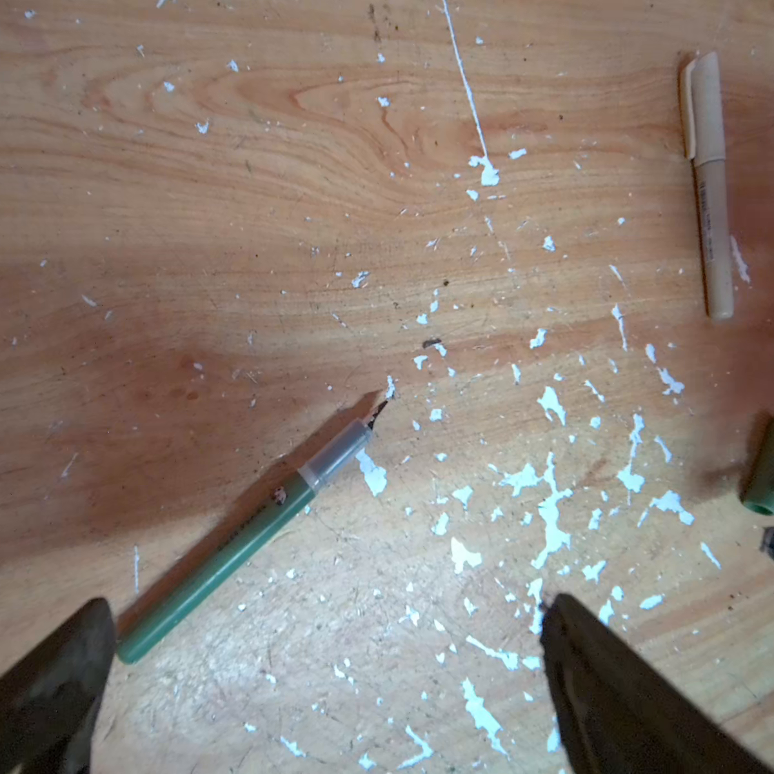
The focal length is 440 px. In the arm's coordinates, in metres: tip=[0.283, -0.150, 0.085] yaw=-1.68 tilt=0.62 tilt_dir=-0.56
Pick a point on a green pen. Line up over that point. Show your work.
Green pen: pixel (230, 557)
Where the gripper would land: (265, 540)
Gap right in the image ≈ -0.012 m
Gap up in the image ≈ -0.004 m
Image right, in the arm's axes = (cos(yaw), sin(yaw)) = (cos(-1.68), sin(-1.68)) = (-0.109, -0.994)
Image up, in the arm's axes = (-sin(yaw), cos(yaw)) = (0.994, -0.109)
Move = gap right × image right + gap up × image up = -0.012 × (-0.109, -0.994) + (-0.004) × (0.994, -0.109) = (-0.003, 0.012) m
Goal = tip + move = (0.283, -0.150) + (-0.003, 0.012) = (0.280, -0.138) m
Distance to move = √((-0.003)² + 0.012²) = 0.012 m
Lined up before moving (within 0.02 m)? 0.012 < 0.02, so yes
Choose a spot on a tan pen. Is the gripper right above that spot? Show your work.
Tan pen: pixel (710, 200)
Where the gripper would land: (265, 540)
Gap right in the image ≈ 0.246 m
Gap up in the image ≈ 0.151 m
Image right, in the arm's axes = (cos(yaw), sin(yaw)) = (cos(-1.68), sin(-1.68)) = (-0.109, -0.994)
Image up, in the arm's axes = (-sin(yaw), cos(yaw)) = (0.994, -0.109)
Move = gap right × image right + gap up × image up = 0.246 × (-0.109, -0.994) + 0.151 × (0.994, -0.109) = (0.123, -0.261) m
Goal = tip + move = (0.283, -0.150) + (0.123, -0.261) = (0.406, -0.411) m
Distance to move = √(0.123² + (-0.261)²) = 0.289 m
Lined up (within 0.02 m)? 0.289 ≥ 0.02, so no
